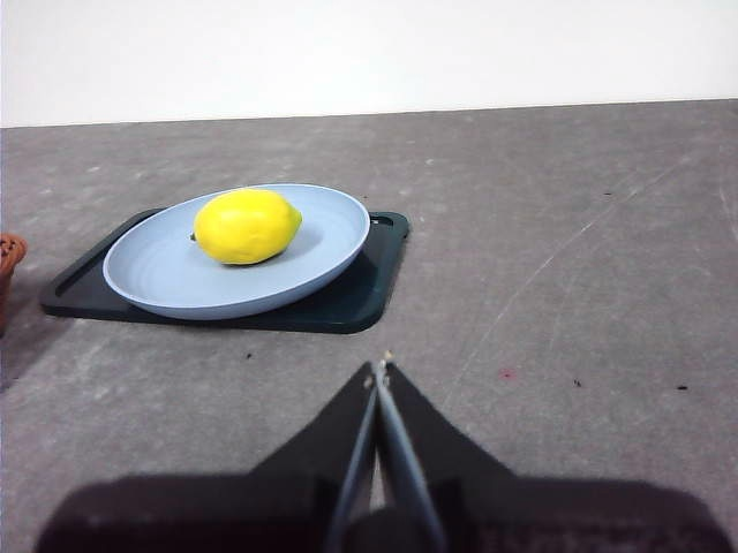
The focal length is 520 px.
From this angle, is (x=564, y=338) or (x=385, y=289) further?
(x=385, y=289)

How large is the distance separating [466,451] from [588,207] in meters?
0.43

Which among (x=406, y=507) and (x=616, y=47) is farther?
(x=616, y=47)

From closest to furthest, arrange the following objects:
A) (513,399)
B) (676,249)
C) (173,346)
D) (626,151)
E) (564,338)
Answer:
(513,399)
(564,338)
(173,346)
(676,249)
(626,151)

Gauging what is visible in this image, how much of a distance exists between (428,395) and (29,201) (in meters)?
0.55

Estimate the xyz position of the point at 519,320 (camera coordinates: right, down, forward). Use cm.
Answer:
(9.3, 3.0, 34.3)

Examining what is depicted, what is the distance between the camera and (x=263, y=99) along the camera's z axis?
2.644ft

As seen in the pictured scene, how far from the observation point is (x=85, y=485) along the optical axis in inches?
10.43

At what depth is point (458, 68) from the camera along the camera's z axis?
2.403 feet

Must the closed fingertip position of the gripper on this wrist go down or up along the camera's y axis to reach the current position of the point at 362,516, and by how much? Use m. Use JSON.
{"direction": "down", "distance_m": 0.017}

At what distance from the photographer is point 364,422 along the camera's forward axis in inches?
3.85

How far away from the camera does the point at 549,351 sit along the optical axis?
316 millimetres

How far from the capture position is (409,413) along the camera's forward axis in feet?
0.33

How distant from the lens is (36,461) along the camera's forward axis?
11.05 inches

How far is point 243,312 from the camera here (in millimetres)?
349

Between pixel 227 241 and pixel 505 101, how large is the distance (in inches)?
20.26

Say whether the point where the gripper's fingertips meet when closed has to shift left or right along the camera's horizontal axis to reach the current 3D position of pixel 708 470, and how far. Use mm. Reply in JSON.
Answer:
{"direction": "right", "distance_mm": 152}

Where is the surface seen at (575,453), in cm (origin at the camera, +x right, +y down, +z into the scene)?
(9.7, 8.7, 25.5)

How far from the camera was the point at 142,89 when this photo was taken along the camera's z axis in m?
0.83

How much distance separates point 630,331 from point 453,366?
11.4 cm

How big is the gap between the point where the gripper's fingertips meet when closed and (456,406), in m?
0.17

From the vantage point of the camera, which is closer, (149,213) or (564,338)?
(564,338)

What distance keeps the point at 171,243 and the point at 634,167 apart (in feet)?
1.49

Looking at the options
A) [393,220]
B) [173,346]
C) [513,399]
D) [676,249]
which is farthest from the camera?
[393,220]

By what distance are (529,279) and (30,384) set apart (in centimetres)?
34.3

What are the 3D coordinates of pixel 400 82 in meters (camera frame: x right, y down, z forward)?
(0.033, -0.280, 0.756)

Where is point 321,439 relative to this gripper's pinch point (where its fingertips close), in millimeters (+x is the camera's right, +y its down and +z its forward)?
(-11, -1, -34)
